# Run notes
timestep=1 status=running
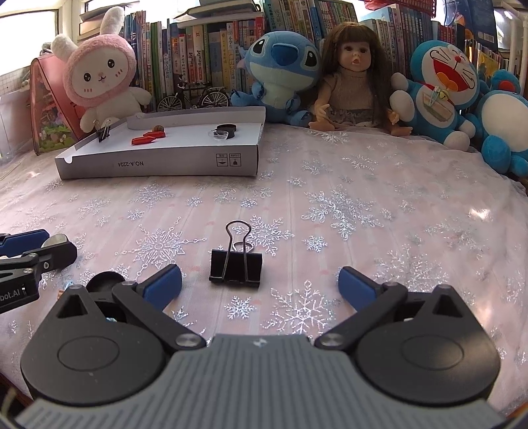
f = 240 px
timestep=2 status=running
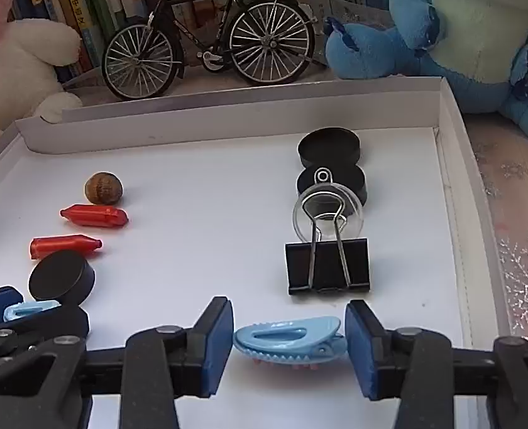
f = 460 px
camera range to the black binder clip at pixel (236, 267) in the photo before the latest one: 15.3 cm.
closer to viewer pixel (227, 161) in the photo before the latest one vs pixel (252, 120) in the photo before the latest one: Pixel (227, 161) in the photo before the latest one.
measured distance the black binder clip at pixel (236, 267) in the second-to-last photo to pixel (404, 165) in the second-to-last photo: 27.2 cm.
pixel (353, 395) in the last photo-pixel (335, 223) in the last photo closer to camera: Pixel (353, 395) in the last photo.
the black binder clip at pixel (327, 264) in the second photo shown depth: 18.4 cm.
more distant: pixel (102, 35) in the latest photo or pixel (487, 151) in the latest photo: Pixel (102, 35) in the latest photo.
